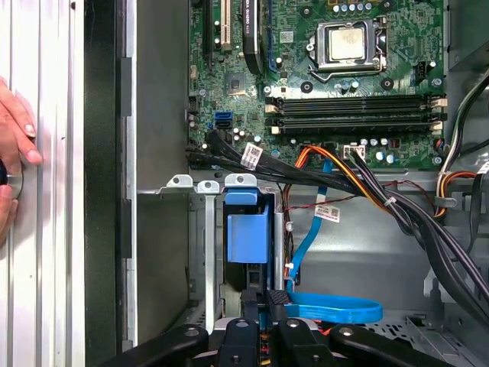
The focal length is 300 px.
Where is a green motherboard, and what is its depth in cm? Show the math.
Position in the image: (225, 86)
Edge pixels: (189, 84), (443, 84)
Size in the image = 443 - 189 = 254 px
Physical size ≈ 24.6 cm
Depth = focal length · physical size / size in the image = 300 · 24.6 / 254 = 29.1 cm
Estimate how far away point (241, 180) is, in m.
0.17
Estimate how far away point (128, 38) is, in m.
0.16
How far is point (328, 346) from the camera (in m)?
0.10
